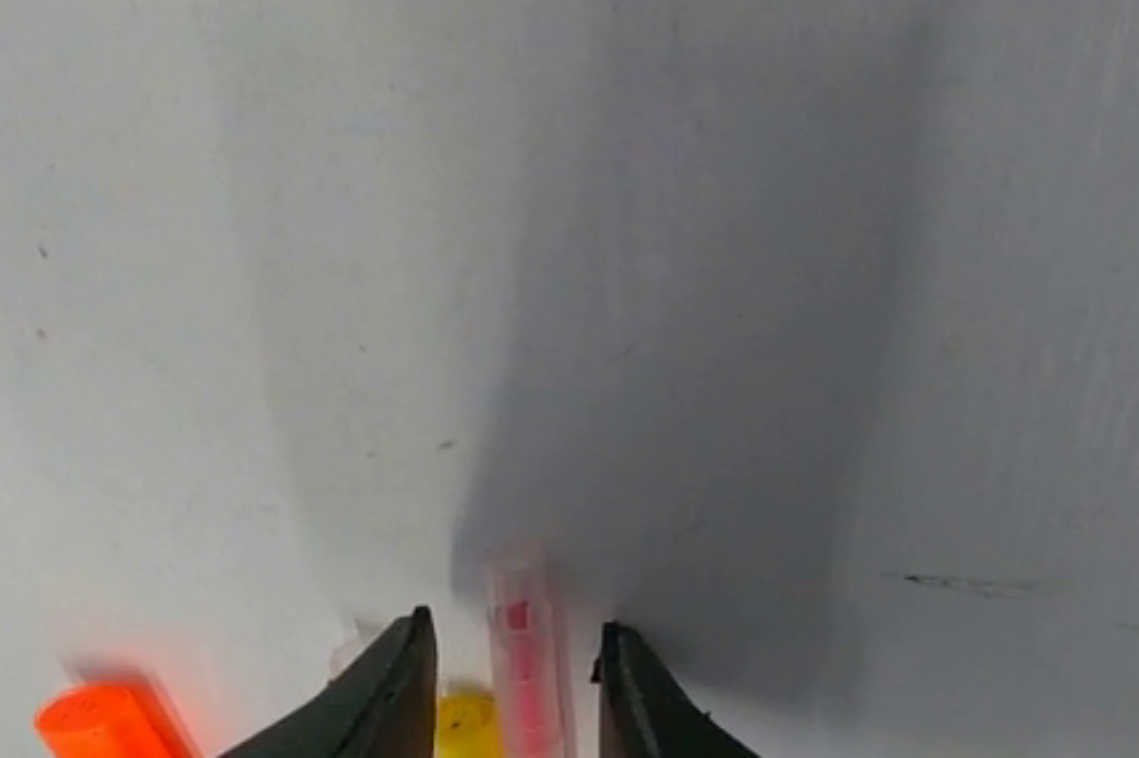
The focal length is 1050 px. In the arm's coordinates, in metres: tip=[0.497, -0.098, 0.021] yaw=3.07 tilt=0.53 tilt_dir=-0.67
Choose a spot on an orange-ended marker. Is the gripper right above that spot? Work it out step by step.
Orange-ended marker: at (115, 735)
Where the gripper would land: (539, 623)
Error right in the image ≈ -0.088 m
Error up in the image ≈ -0.052 m
Image right, in the arm's axes = (cos(yaw), sin(yaw)) = (cos(3.07), sin(3.07)) = (-0.997, 0.072)
Image up, in the arm's axes = (-sin(yaw), cos(yaw)) = (-0.072, -0.997)
Move = error right * image right + error up * image up = -0.088 * (-0.997, 0.072) + (-0.052) * (-0.072, -0.997) = (0.091, 0.046) m
Target = tip + move = (0.497, -0.098) + (0.091, 0.046) = (0.588, -0.052) m
Length of the move = sqrt(0.091^2 + 0.046^2) = 0.102 m
Lined up (within 0.02 m)? 0.102 >= 0.02, so no
